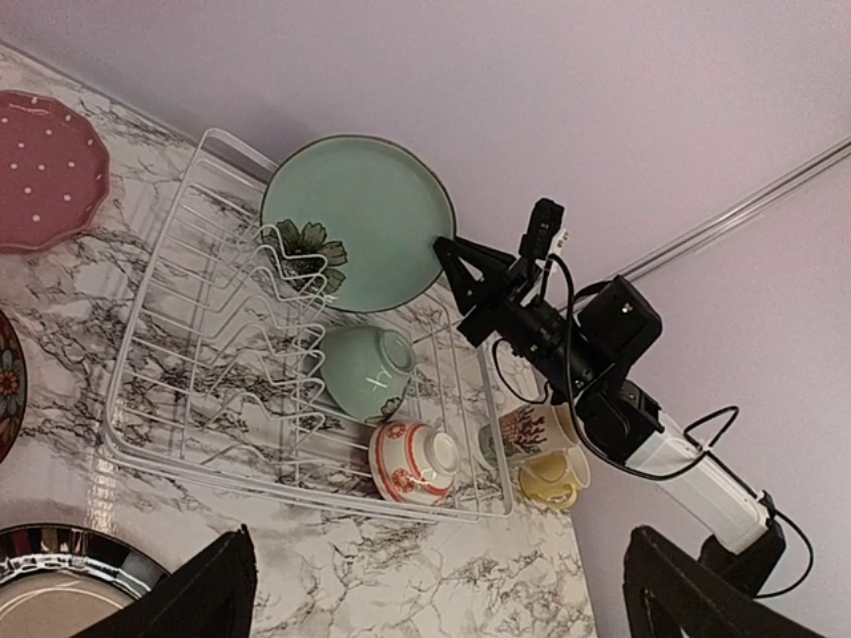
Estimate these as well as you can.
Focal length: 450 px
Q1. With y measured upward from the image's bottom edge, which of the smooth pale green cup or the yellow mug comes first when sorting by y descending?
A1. the smooth pale green cup

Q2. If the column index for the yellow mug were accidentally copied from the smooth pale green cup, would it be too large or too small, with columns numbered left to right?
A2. too small

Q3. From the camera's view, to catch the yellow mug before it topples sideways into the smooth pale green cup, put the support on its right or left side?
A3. left

